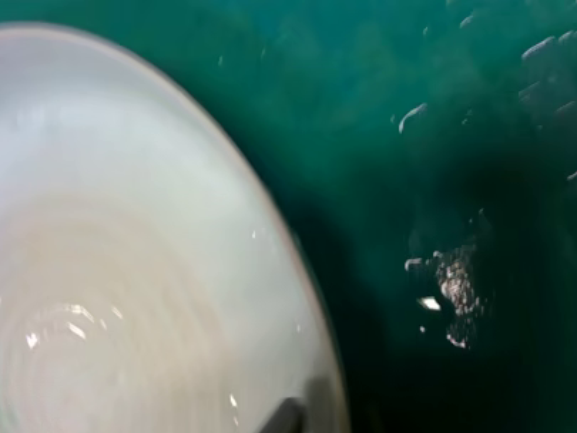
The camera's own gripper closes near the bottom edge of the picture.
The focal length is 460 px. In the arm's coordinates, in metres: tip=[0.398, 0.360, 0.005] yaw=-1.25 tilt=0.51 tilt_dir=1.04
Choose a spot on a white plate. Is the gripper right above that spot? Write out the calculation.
White plate: pixel (106, 334)
Spot straight below the gripper: (335, 419)
Gap right in the picture ≈ -0.065 m
Gap up in the picture ≈ 0.012 m
Picture right, in the arm's axes = (cos(yaw), sin(yaw)) = (cos(-1.25), sin(-1.25)) = (0.315, -0.949)
Picture up, in the arm's axes = (-sin(yaw), cos(yaw)) = (0.949, 0.315)
Move = gap right × picture right + gap up × picture up = -0.065 × (0.315, -0.949) + 0.012 × (0.949, 0.315) = (-0.009, 0.065) m
New position = tip + move = (0.398, 0.360) + (-0.009, 0.065) = (0.389, 0.425) m
Distance to move = √((-0.009)² + 0.065²) = 0.066 m
Lined up (within 0.02 m)? 0.066 ≥ 0.02, so no
